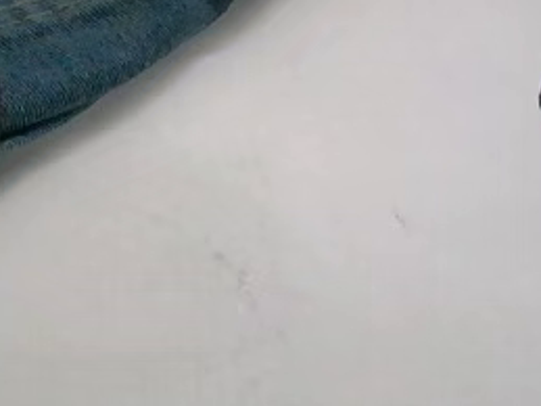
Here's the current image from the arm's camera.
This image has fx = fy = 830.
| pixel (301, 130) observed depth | 20.1 centimeters |
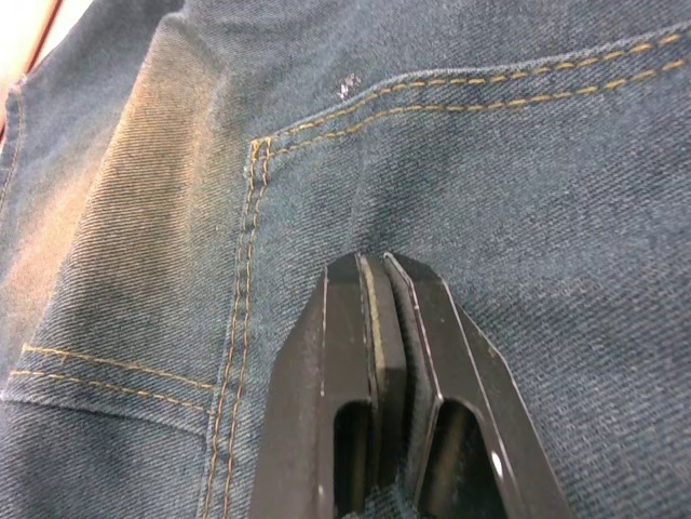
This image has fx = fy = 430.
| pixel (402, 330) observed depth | 6.8 centimeters |
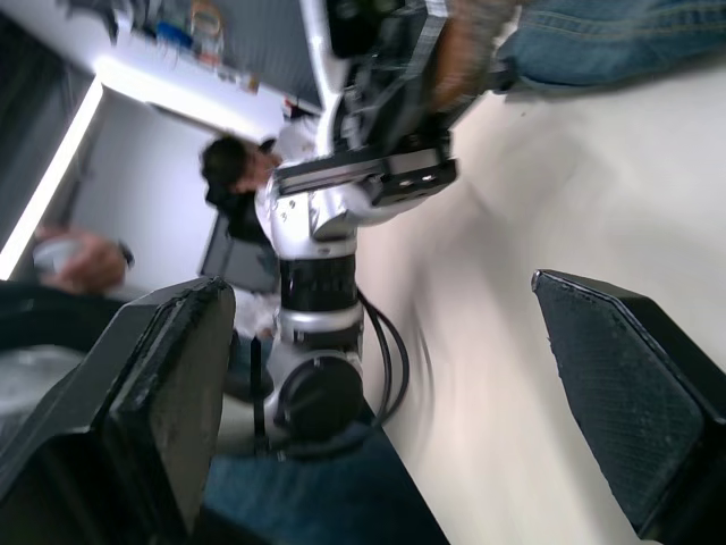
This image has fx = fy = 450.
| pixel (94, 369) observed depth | 6.2 centimeters |
